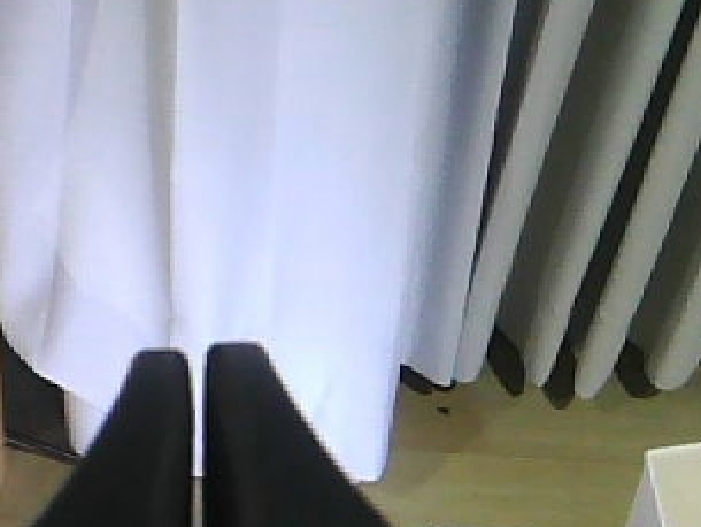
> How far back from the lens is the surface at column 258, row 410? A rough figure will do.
0.1 meters
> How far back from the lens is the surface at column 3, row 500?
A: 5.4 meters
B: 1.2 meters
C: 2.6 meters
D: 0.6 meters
B: 1.2 meters
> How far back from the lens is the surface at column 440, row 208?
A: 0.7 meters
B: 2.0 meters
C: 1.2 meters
C: 1.2 meters
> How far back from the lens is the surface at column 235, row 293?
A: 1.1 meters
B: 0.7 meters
A: 1.1 meters
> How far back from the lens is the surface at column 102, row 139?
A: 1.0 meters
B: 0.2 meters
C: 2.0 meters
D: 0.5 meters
A: 1.0 meters
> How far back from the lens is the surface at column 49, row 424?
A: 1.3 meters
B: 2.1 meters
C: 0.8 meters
A: 1.3 meters
